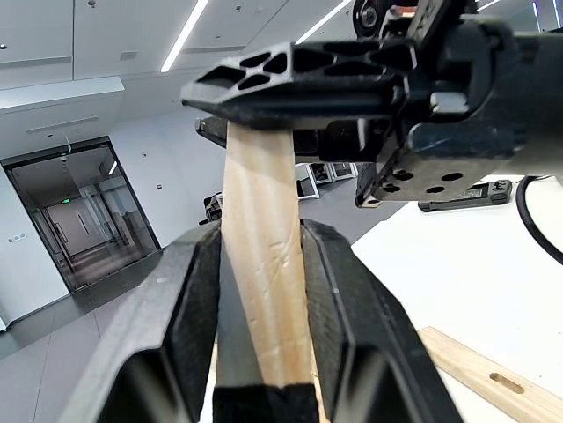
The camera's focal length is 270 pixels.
Query: Determine whether the surface at (x=376, y=193) or the surface at (x=544, y=369) is closer to the camera.
A. the surface at (x=376, y=193)
B. the surface at (x=544, y=369)
Result: A
Query: Can you estimate how far the surface at (x=274, y=141) is from the surface at (x=244, y=166), in inches?
Result: 0.6 in
Query: Tell me the distance from the camera to the surface at (x=274, y=141).
A. 3.7 in
B. 2.1 in
Result: A
Query: If I'm looking through this camera, how far away is the surface at (x=213, y=347)?
A. 3.1 in
B. 4.6 in
Result: A
Query: Could you check if the surface at (x=244, y=166) is closer to the camera than 2 in?
A. No
B. Yes
Result: A
Query: Tell me the distance from the camera to the surface at (x=379, y=165).
A. 3.0 in
B. 4.6 in
Result: B
Query: how about the surface at (x=541, y=92), is it farther than 2 in from the camera
A. No
B. Yes
Result: B
